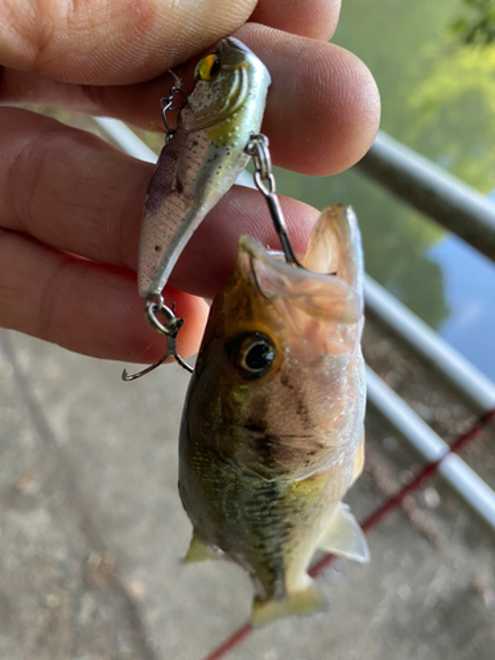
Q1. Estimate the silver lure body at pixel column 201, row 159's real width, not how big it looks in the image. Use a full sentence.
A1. The estimated width of the silver lure body at pixel column 201, row 159 is 1.2 centimeters.

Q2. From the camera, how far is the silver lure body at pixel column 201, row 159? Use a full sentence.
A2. Along the camera's viewing axis, the silver lure body at pixel column 201, row 159 is 9.3 centimeters out.

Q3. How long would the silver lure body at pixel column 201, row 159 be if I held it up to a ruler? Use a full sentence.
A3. The longest side of the silver lure body at pixel column 201, row 159 is approximately 4.0 centimeters.

